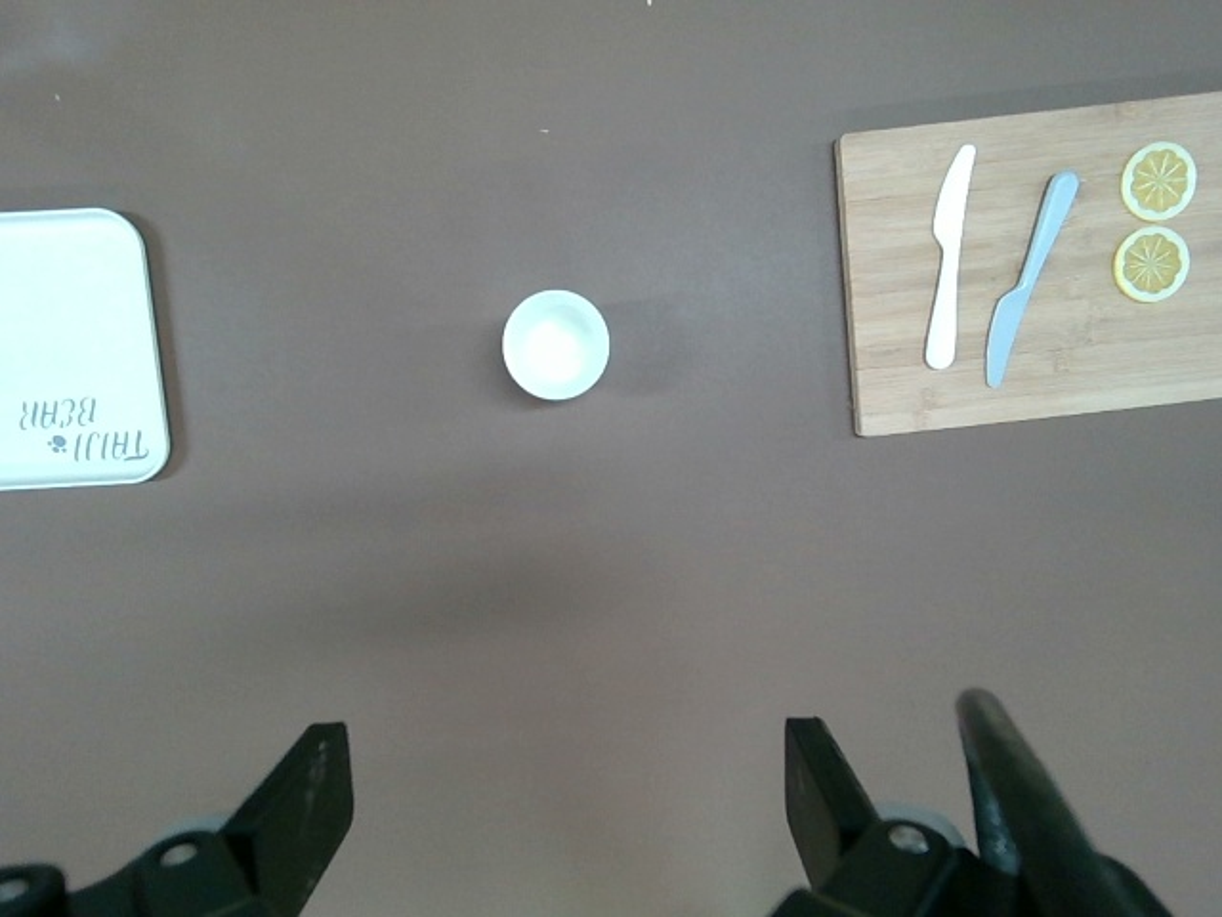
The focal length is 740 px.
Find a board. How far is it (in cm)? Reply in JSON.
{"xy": [1075, 316], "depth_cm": 59.3}
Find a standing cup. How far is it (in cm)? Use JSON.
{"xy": [558, 342], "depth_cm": 55.4}
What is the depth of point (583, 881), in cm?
66.5
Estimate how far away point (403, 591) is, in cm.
62.9
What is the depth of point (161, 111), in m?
0.58
